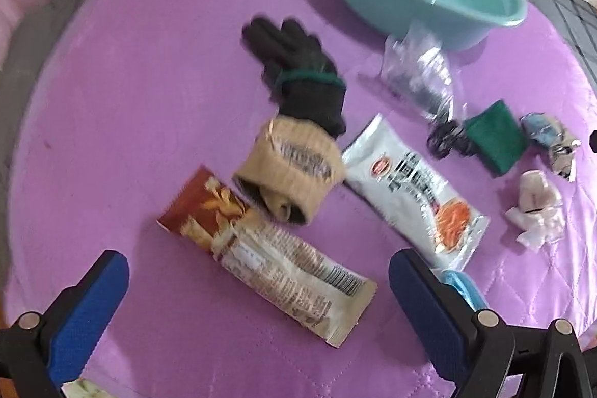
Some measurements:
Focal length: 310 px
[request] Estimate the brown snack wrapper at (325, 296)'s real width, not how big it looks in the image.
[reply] ~4.6 cm.
